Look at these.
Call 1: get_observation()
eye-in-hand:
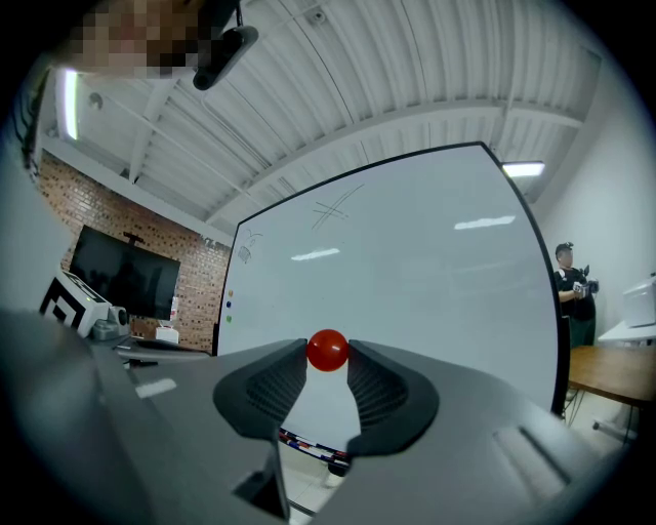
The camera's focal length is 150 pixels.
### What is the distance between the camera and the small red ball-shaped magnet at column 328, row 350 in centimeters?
About 10.1 centimeters

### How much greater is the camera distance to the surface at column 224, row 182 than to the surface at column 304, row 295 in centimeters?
About 130.6 centimeters

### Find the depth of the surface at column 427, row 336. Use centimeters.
About 27.7 centimeters

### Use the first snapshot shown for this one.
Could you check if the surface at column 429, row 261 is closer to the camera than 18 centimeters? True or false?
False

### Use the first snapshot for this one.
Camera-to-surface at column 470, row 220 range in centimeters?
About 29.8 centimeters

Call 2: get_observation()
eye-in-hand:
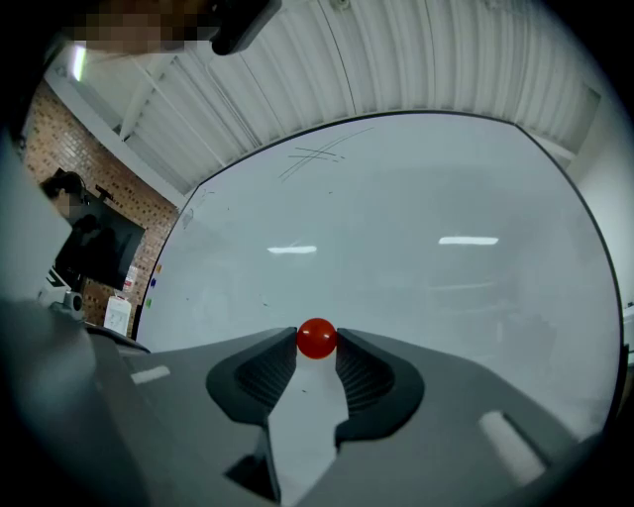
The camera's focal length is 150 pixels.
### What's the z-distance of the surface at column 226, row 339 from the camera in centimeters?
About 15.7 centimeters

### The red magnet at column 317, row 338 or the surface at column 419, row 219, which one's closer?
The red magnet at column 317, row 338

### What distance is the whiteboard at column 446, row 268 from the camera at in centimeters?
About 11.2 centimeters

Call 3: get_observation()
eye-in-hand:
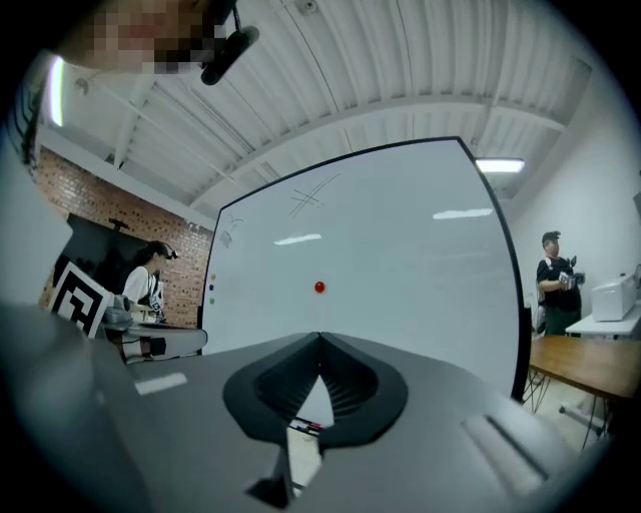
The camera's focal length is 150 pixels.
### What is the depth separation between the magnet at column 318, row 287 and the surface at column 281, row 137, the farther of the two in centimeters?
About 99.8 centimeters

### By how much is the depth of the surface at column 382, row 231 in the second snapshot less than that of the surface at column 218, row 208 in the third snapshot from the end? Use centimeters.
190.0 centimeters

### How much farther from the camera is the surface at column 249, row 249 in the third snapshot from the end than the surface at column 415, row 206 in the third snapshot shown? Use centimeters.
31.7 centimeters

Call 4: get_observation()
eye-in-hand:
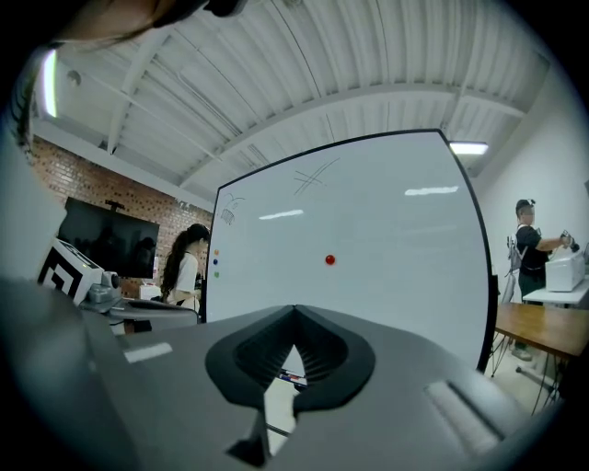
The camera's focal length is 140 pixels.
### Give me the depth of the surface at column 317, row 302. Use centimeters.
About 41.3 centimeters

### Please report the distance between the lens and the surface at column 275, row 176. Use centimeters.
About 61.5 centimeters

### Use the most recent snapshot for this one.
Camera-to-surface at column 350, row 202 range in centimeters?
About 44.2 centimeters

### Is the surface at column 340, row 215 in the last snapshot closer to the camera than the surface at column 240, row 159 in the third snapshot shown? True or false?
True

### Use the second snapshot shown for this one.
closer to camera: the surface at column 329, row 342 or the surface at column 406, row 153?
The surface at column 329, row 342

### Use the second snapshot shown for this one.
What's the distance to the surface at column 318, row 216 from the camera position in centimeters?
About 19.3 centimeters

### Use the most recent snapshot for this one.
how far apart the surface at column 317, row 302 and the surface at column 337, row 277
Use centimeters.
About 10.3 centimeters

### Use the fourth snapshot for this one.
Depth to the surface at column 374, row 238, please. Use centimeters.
About 38.6 centimeters

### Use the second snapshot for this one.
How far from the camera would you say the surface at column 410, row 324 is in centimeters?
About 10.5 centimeters

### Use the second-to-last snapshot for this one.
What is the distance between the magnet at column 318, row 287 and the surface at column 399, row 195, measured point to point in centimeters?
About 34.6 centimeters

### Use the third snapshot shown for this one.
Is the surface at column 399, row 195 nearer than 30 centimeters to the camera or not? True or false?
False

